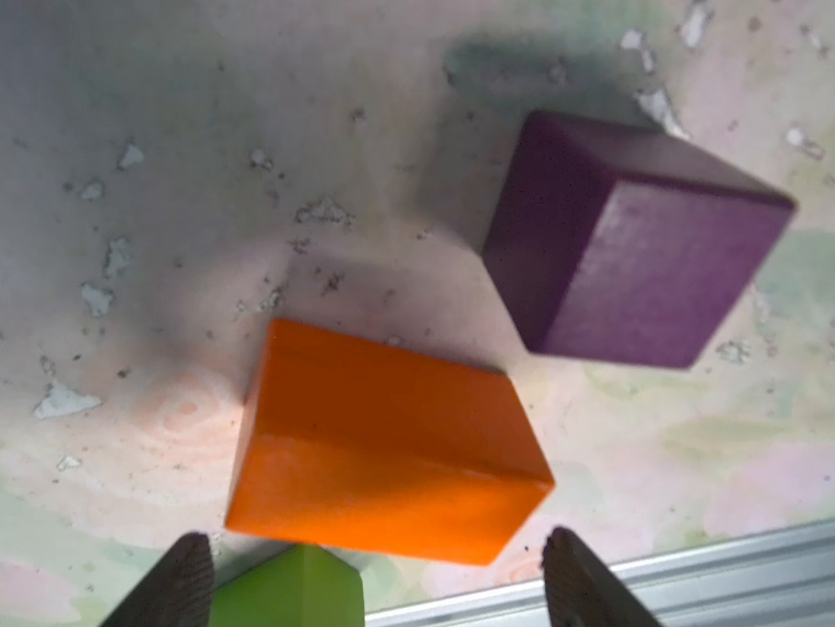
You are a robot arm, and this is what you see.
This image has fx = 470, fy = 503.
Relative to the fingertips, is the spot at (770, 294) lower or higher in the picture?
Higher
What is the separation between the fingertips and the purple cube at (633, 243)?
Roughly 70 millimetres
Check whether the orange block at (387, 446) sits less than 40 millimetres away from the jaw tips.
Yes
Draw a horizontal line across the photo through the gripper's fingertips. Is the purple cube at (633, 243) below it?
No
